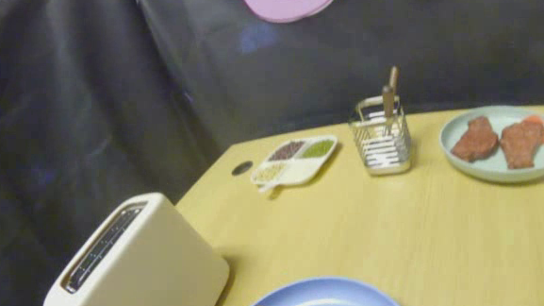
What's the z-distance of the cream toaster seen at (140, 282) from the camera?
~28.9 cm

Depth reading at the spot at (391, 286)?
~27.2 cm

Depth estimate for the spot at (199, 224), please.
~59.0 cm

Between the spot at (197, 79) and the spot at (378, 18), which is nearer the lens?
The spot at (378, 18)

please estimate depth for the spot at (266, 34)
~75.7 cm

